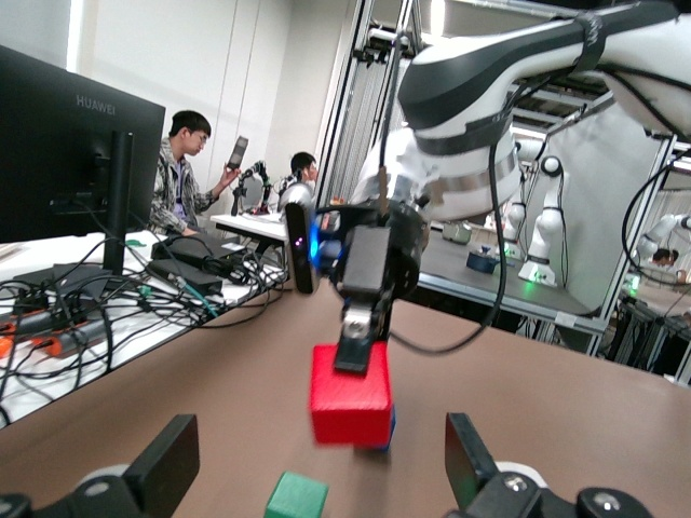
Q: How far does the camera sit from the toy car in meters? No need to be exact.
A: Toy car not visible.
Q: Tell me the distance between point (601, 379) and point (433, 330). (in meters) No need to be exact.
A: 0.45
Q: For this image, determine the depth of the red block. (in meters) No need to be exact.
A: 0.31
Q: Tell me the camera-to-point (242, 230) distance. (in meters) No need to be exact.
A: 2.34
